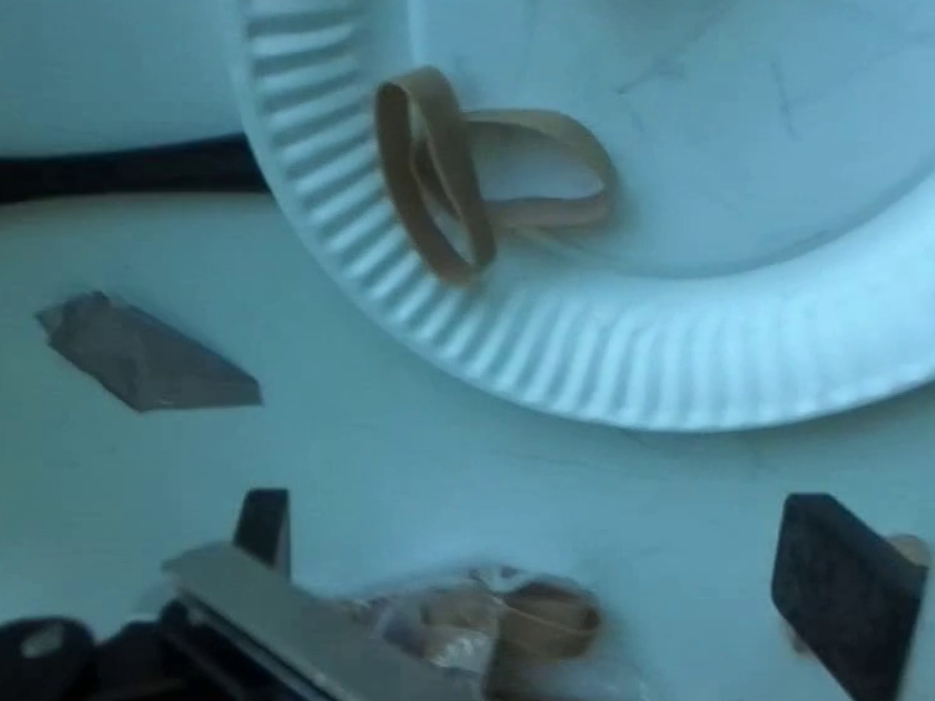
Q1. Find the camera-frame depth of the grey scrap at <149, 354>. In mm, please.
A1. I'd say 297 mm.

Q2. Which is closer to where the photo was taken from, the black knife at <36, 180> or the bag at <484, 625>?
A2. It's the black knife.

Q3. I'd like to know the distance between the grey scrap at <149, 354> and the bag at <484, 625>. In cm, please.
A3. Approximately 14.3 cm.

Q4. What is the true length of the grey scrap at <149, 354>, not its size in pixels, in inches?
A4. 2.5 in or so.

